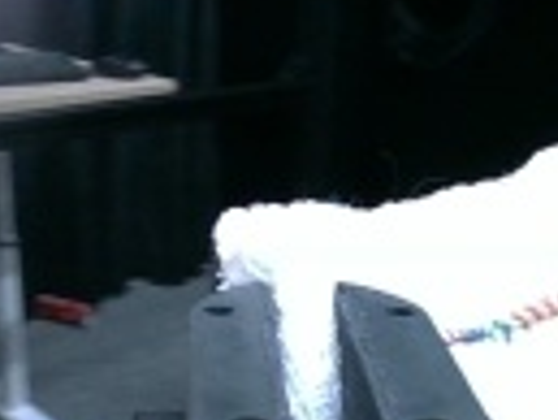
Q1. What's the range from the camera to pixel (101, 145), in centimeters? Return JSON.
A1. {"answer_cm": 242.2}

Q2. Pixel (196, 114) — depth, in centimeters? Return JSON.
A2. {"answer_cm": 138.9}

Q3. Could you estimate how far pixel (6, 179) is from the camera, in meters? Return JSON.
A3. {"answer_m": 1.777}

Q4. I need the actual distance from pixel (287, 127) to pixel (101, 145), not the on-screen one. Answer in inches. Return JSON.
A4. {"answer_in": 38.7}

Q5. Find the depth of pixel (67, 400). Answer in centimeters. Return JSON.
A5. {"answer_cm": 200.2}

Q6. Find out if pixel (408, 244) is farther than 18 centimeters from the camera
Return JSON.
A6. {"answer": false}

